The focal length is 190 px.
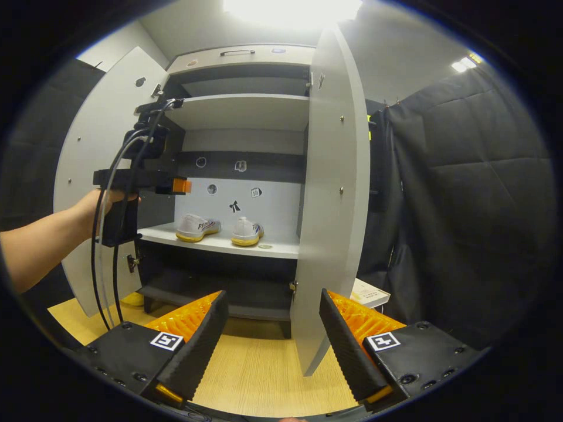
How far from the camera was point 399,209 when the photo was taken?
0.987 m

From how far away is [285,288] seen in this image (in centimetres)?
57.8

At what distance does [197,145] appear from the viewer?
65.1cm

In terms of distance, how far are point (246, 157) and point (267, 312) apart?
1.901 ft

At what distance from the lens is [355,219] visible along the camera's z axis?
15.2 centimetres

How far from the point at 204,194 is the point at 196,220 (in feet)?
0.893

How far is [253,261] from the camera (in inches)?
25.91

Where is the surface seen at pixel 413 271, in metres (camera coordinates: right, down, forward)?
(0.743, 0.376, 0.803)

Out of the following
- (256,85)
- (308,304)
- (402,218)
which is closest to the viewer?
(308,304)

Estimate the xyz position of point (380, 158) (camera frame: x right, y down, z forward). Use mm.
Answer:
(617, -371, 1006)

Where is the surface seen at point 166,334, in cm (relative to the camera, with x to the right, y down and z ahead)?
(-5.7, 7.0, 6.0)

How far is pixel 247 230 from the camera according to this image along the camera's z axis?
0.430 meters

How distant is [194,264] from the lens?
649 mm

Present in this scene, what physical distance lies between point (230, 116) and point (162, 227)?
482 mm

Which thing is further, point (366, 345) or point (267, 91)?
point (267, 91)

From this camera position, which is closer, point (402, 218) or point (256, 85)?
point (256, 85)

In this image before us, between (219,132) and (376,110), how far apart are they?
106.4 cm

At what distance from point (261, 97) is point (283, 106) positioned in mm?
78

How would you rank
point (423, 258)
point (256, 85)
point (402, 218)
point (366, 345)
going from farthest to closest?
1. point (402, 218)
2. point (423, 258)
3. point (256, 85)
4. point (366, 345)

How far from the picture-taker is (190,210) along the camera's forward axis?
667 millimetres

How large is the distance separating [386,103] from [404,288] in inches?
55.78

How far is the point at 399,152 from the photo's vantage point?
95.5 cm

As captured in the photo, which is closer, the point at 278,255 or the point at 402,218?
the point at 278,255
